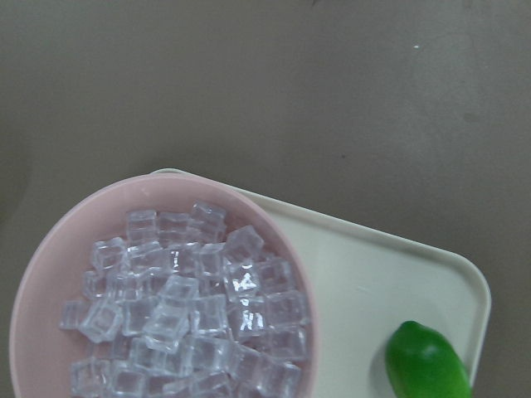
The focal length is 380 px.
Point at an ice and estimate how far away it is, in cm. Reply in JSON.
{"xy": [182, 307], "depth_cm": 26.9}
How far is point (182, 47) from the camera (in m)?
0.38
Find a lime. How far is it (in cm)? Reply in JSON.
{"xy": [427, 365], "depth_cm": 25.6}
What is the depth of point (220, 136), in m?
0.36
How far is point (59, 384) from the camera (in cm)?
26.8
